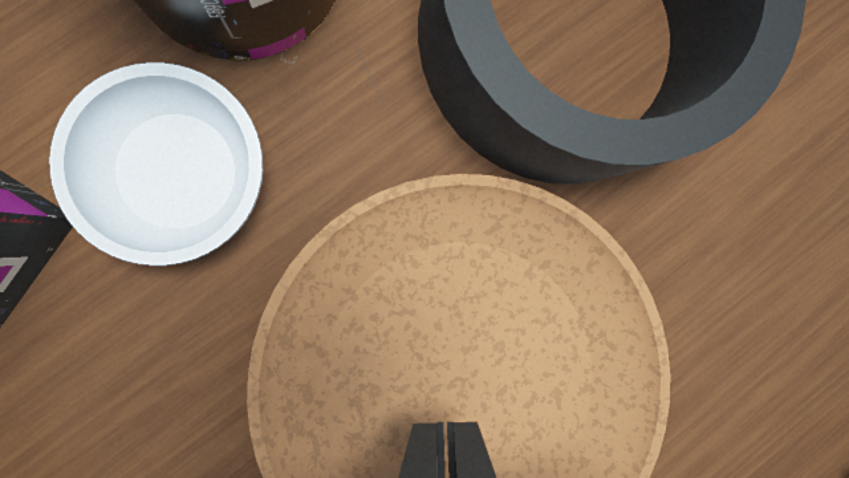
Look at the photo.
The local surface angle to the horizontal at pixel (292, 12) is 90 deg.
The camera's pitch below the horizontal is 83 deg.
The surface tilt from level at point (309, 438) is 29 deg.
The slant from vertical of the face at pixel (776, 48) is 90 deg.
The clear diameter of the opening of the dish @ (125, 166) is 4.9 centimetres.
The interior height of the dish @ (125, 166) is 1.7 centimetres.
